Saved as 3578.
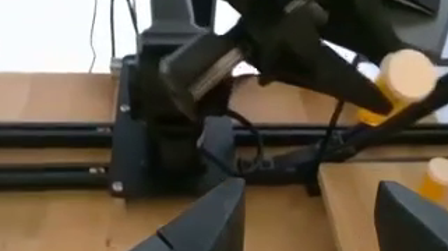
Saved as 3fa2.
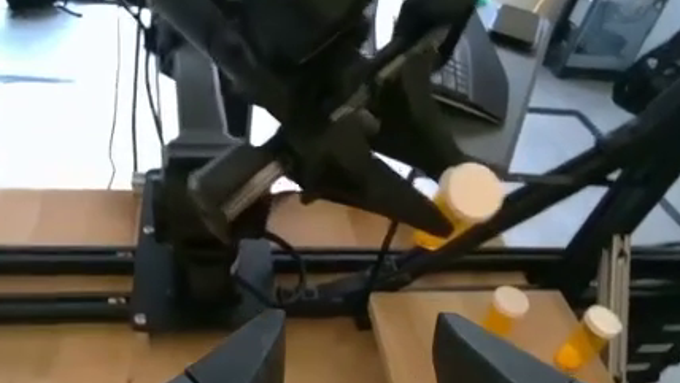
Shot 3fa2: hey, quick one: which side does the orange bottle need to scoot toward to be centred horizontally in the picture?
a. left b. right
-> a
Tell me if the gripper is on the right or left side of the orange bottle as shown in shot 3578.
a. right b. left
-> b
